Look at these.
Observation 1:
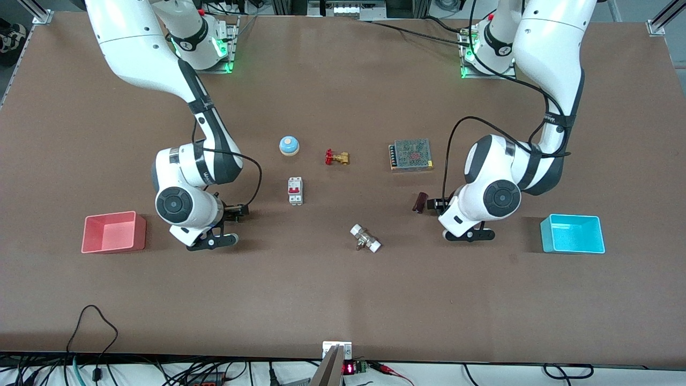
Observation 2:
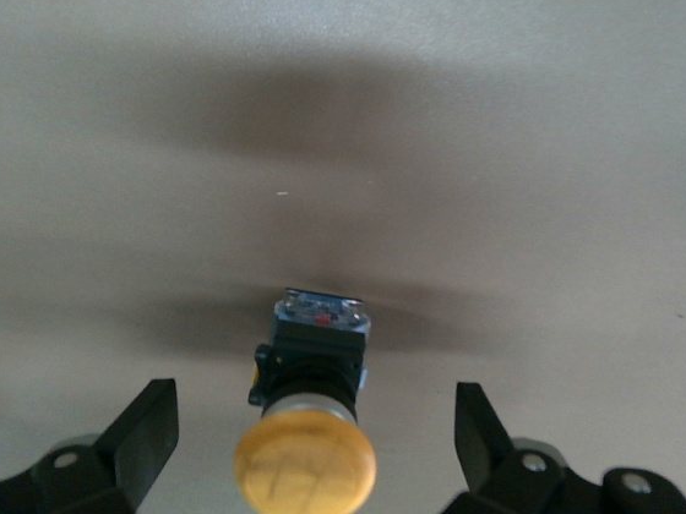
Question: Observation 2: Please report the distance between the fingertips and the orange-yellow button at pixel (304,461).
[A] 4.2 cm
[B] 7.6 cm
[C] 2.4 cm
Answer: A

